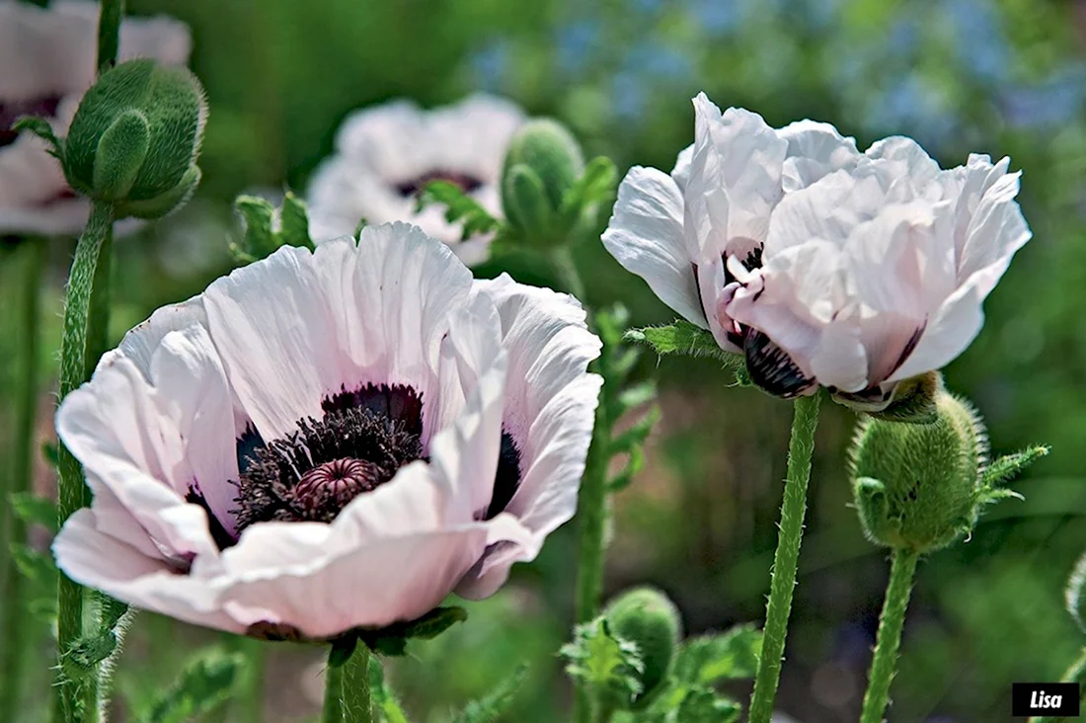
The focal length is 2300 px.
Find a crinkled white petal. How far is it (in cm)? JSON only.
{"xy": [542, 413], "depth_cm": 47.5}
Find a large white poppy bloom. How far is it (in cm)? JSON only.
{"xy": [332, 441], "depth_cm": 51.9}
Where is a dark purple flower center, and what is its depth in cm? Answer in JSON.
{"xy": [337, 462], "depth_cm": 49.6}
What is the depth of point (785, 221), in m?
0.491
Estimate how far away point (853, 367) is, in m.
0.477
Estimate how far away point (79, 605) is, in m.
0.523
